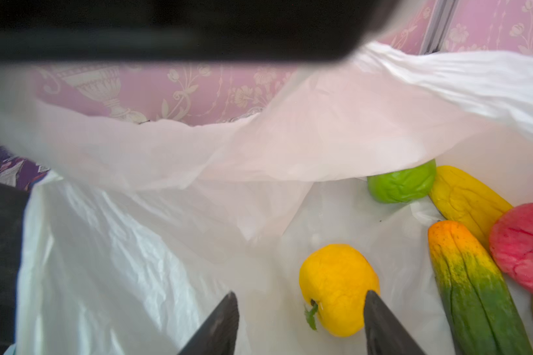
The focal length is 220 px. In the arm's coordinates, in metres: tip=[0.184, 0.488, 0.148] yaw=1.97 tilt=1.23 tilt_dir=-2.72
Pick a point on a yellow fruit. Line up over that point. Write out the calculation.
Yellow fruit: at (337, 275)
Going straight down, the gripper lands at: (305, 352)
Error right in the picture: about 0.028 m
Error up in the picture: about 0.038 m
Picture right, in the arm's axes = (cos(yaw), sin(yaw)) = (cos(1.97), sin(1.97)) = (-0.389, 0.921)
Picture up, in the arm's axes = (-sin(yaw), cos(yaw)) = (-0.921, -0.389)
Move = error right * picture right + error up * picture up = 0.028 * (-0.389, 0.921) + 0.038 * (-0.921, -0.389) = (-0.046, 0.011) m
Target = tip + move = (0.184, 0.488) + (-0.046, 0.011) = (0.138, 0.499) m
Length of the move = sqrt((-0.046)^2 + 0.011^2) = 0.047 m
Lined up to begin with (within 0.02 m)? 0.047 >= 0.02, so no
